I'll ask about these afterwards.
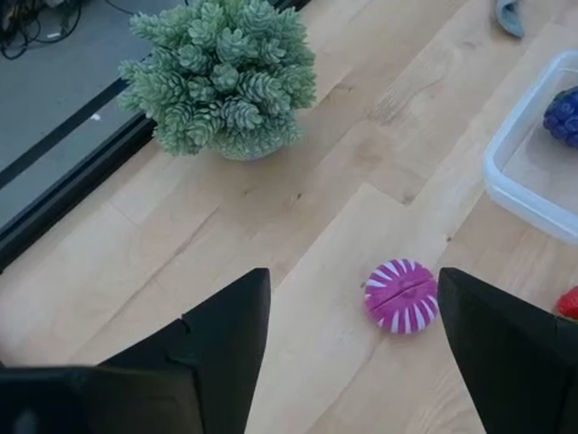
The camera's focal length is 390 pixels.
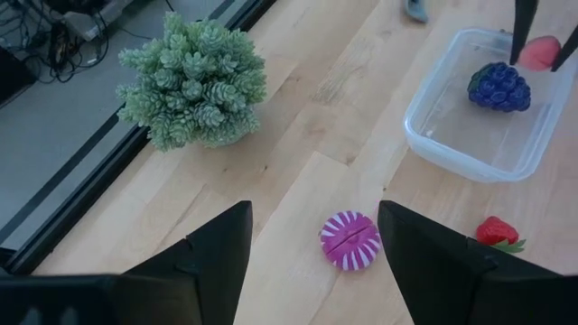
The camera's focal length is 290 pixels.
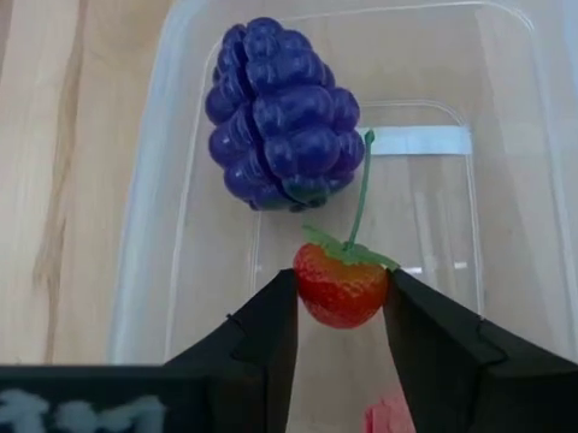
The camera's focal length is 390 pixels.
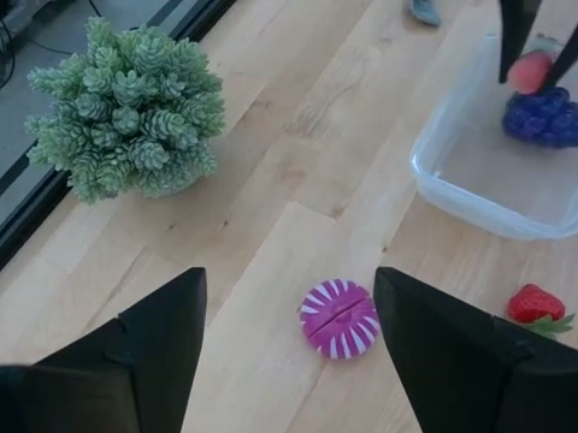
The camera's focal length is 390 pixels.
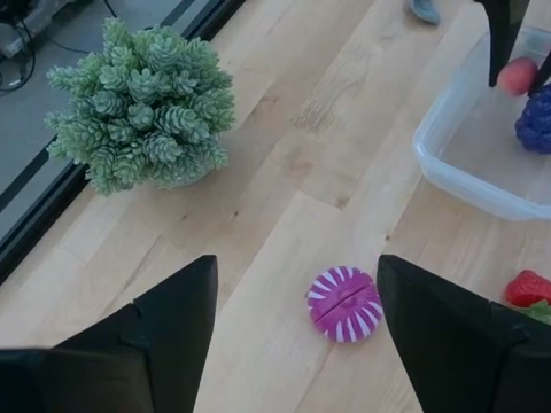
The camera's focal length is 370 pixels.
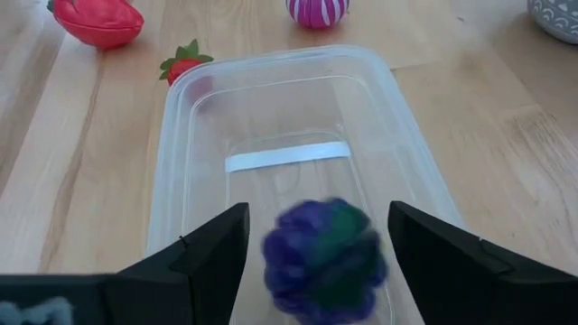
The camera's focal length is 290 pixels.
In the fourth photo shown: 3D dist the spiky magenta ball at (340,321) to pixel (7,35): 90.8 in
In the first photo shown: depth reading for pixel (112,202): 15.1 in
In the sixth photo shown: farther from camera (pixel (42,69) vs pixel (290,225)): pixel (42,69)
